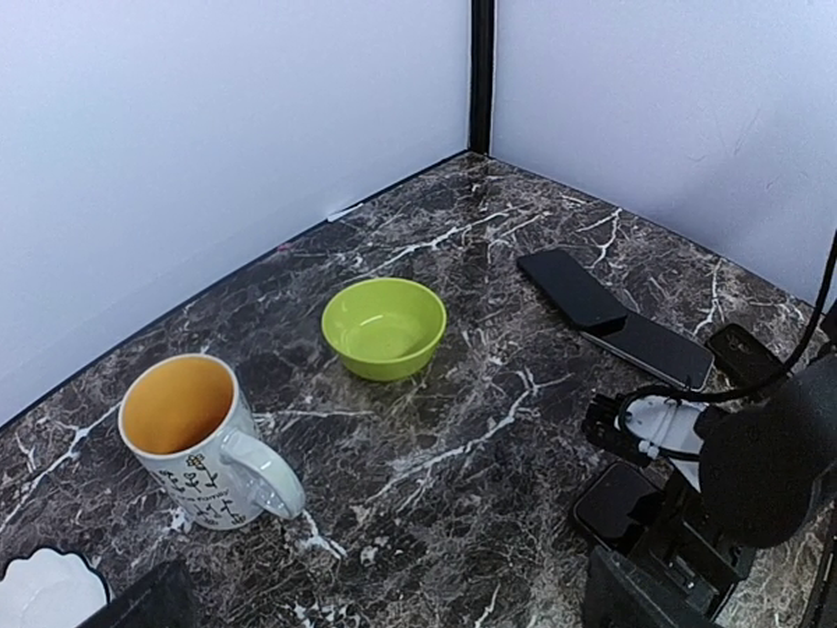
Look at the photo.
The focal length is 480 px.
To move the small white scalloped dish at (48, 592) farther from the middle of the picture, which way would it have to go, right or left?
A: left
B: right
A
If the small white scalloped dish at (48, 592) were pushed a little toward the left edge of the frame, would it get farther from the centre?
A: no
B: yes
B
